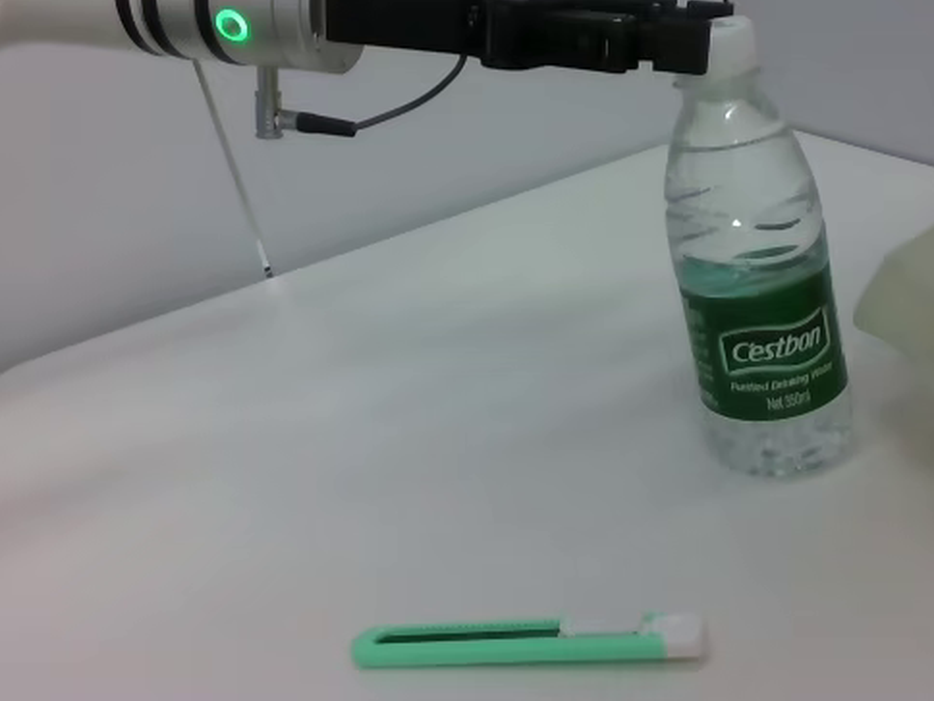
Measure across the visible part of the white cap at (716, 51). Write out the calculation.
Actual size ≈ 2.1 cm
Edges: (714, 19), (719, 77)
Size in pixels = √((719 - 714)² + (77 - 19)²) = 58 px
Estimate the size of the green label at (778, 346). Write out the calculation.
Actual size ≈ 5.6 cm
Edges: (695, 361), (838, 337)
Size in pixels = √((838 - 695)² + (361 - 337)²) = 145 px
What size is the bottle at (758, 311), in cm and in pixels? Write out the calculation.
Actual size ≈ 17.9 cm
Edges: (714, 22), (784, 476)
Size in pixels = √((784 - 714)² + (476 - 22)²) = 459 px
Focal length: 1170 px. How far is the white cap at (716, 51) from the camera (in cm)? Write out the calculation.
Distance from the camera = focal length · actual size / size in pixels = 1170 · 2.1 / 58 = 42.4 cm
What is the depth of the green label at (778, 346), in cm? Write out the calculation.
Distance from the camera = focal length · actual size / size in pixels = 1170 · 5.6 / 145 = 45.2 cm
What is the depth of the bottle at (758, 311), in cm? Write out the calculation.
Distance from the camera = focal length · actual size / size in pixels = 1170 · 17.9 / 459 = 45.6 cm
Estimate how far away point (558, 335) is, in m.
0.649
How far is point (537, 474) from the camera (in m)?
0.514
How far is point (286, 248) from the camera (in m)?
0.874
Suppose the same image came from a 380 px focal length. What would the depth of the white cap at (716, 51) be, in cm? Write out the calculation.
Distance from the camera = focal length · actual size / size in pixels = 380 · 2.1 / 58 = 13.8 cm
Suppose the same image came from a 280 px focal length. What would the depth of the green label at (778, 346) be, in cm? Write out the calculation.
Distance from the camera = focal length · actual size / size in pixels = 280 · 5.6 / 145 = 10.8 cm
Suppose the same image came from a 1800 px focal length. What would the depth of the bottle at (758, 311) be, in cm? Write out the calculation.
Distance from the camera = focal length · actual size / size in pixels = 1800 · 17.9 / 459 = 70.2 cm
